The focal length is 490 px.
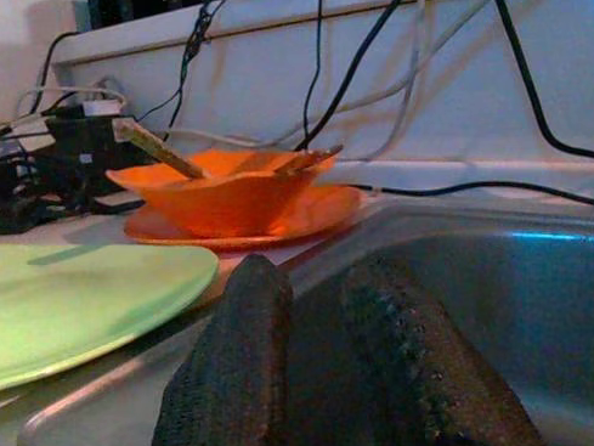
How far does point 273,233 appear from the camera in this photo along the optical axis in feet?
1.299

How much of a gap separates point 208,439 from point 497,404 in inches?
1.44

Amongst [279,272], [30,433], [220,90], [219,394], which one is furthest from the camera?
[220,90]

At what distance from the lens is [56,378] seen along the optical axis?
0.681 feet

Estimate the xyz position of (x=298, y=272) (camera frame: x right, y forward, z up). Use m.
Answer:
(0.000, 0.331, -0.034)

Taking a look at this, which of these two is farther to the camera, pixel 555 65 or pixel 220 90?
pixel 220 90

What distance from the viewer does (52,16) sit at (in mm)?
793

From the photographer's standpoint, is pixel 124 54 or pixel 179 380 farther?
pixel 124 54

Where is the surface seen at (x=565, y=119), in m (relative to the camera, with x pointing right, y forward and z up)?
(0.232, 0.427, 0.089)

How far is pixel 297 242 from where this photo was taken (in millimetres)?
393

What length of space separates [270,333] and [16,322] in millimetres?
247

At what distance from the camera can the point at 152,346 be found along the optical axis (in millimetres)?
231

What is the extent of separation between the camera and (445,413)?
0.198 feet

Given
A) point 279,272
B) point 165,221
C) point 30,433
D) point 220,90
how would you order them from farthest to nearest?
point 220,90 > point 165,221 > point 30,433 > point 279,272

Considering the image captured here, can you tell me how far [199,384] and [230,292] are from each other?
0.024 meters

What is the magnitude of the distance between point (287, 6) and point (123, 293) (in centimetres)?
37.5

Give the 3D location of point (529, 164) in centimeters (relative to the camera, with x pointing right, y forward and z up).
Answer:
(21.3, 45.2, 5.4)

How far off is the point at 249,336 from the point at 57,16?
89.8 cm

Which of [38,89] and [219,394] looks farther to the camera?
[38,89]

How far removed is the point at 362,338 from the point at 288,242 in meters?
0.306

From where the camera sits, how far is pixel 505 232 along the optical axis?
1.291 ft

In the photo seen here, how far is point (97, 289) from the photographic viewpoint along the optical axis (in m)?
0.303

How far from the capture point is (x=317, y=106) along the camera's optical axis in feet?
1.771
